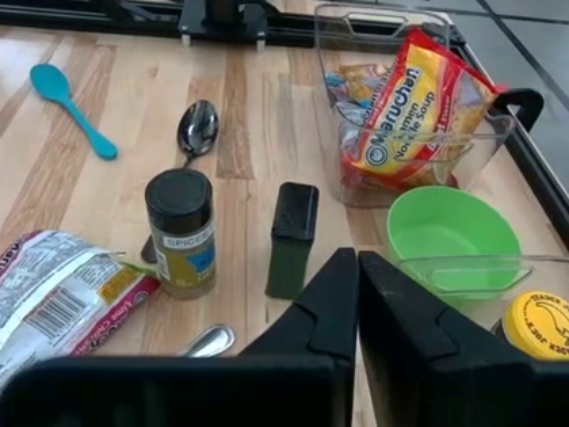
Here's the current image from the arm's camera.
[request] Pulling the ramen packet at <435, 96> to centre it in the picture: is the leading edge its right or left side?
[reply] left
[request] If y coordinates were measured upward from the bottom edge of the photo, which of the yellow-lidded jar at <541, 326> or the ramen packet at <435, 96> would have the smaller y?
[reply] the yellow-lidded jar
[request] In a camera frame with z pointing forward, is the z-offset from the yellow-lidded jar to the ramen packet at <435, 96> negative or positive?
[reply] positive
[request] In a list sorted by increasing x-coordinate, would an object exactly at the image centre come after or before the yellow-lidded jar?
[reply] before
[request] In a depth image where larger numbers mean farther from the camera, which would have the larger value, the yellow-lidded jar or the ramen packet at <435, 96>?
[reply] the ramen packet
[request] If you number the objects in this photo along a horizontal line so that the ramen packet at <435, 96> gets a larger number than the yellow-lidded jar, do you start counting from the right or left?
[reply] right
